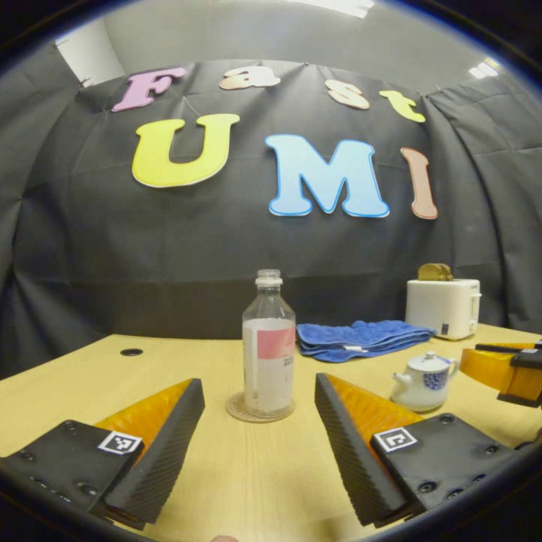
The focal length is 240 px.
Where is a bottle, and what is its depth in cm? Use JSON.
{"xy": [267, 317], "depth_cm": 25.4}
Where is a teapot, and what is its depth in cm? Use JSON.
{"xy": [421, 390], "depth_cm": 21.0}
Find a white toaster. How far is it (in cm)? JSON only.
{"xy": [441, 299], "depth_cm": 50.7}
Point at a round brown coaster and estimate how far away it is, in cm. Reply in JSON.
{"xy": [237, 401], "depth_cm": 30.3}
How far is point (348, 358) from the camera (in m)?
0.453
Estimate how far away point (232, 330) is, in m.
0.633
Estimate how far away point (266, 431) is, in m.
0.231
